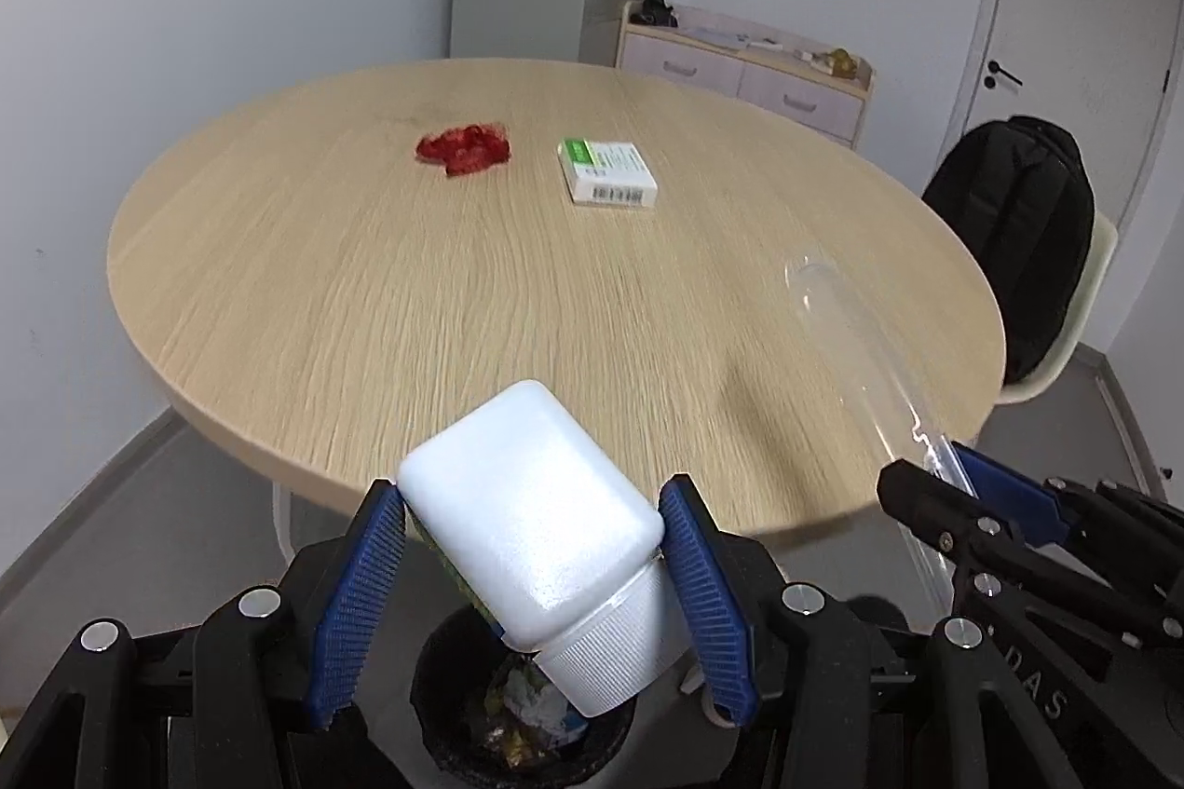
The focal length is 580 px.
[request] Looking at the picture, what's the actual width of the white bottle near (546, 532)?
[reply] 3.8 centimeters
